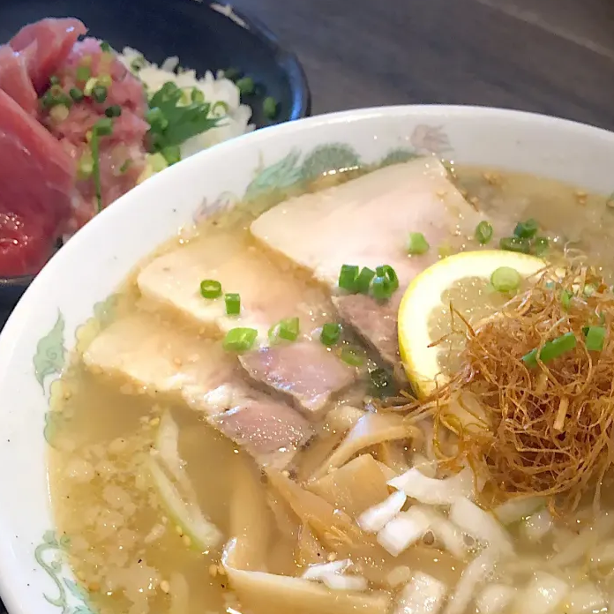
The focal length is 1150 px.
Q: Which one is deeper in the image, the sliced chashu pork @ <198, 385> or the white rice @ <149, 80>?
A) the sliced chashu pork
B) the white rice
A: B)
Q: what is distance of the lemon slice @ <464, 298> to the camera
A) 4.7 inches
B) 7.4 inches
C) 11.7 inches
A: C)
